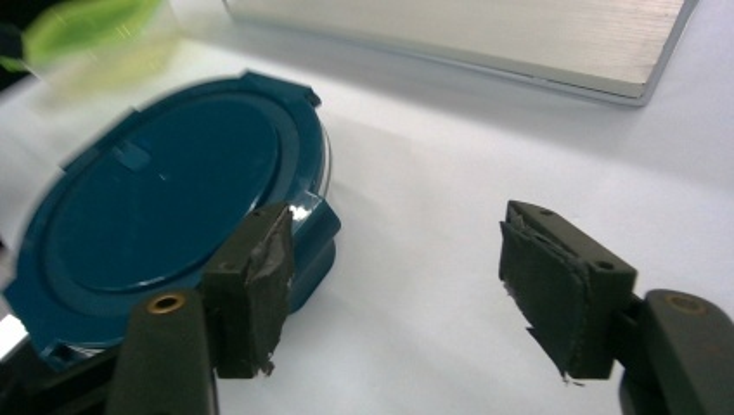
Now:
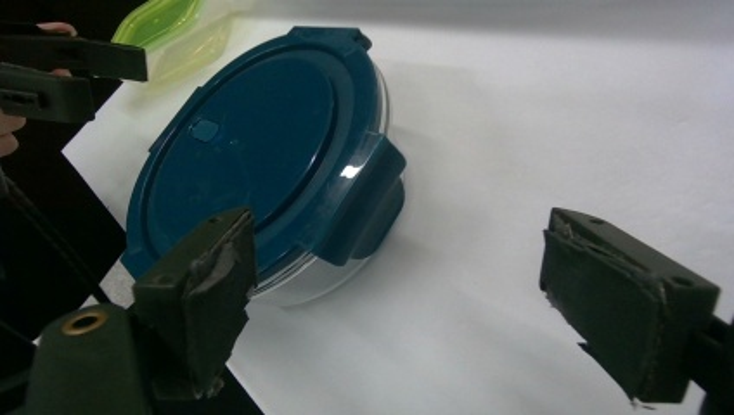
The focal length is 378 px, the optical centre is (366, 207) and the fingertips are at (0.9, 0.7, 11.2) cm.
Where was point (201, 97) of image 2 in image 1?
[134, 121]
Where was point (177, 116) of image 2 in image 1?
[101, 134]
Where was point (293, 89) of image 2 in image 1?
[238, 133]
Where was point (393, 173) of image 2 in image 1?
[328, 234]
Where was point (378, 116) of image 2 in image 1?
[319, 177]
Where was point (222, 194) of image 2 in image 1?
[145, 230]
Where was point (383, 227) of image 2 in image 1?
[311, 285]
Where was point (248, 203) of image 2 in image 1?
[173, 244]
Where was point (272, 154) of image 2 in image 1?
[207, 196]
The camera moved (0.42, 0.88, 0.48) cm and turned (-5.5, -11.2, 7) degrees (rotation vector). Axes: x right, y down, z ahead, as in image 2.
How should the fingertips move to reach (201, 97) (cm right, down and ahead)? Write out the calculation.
Match in image 1: (134, 121)
Lens distortion: small
Without the rotation = (134, 121) rotated by (5.5, 11.2, -7) degrees = (212, 115)
Disparity in y = 115 - 97 = 18 px
Pixels from centre = 115 - 207 = -92 px
Depth = (focal length · move down - pixels from centre · move ahead) / disparity = (378 · 0.88 - (-92) · 0.48) / 18 = (332.64 - (-44.16)) / 18 = 376.8 / 18 = 20.9 cm
Right of the camera = (x - centre x) · depth / focal length = (201 - 366) · 20.9 / 378 = -9.1 cm
Down from the camera = (y - centre y) · depth / focal length = (97 - 207) · 20.9 / 378 = -6.1 cm
From the fingertips = (right, down, depth) - fingertips = (-9.1, -6.1, 20.9) - (0.9, 0.7, 11.2) = (-10.0, -6.8, 9.7) cm
Is that point where the fingertips would close? no
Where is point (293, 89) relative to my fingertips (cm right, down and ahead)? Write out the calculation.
Match in image 1: (238, 133)
Lens distortion: small
Without the rotation = (238, 133) rotated by (5.5, 11.2, -7) degrees = (304, 110)
Disparity in y = 110 - 89 = 21 px
Pixels from centre = 110 - 207 = -97 px
Depth = (focal length · move down - pixels from centre · move ahead) / disparity = (378 · 0.88 - (-97) · 0.48) / 21 = (332.64 - (-46.56)) / 21 = 379.2 / 21 = 18.1 cm
Right of the camera = (x - centre x) · depth / focal length = (293 - 366) · 18.1 / 378 = -3.5 cm
Down from the camera = (y - centre y) · depth / focal length = (89 - 207) · 18.1 / 378 = -5.7 cm
From the fingertips = (right, down, depth) - fingertips = (-3.5, -5.7, 18.1) - (0.9, 0.7, 11.2) = (-4.4, -6.4, 6.9) cm
Is that point where the fingertips would close? no
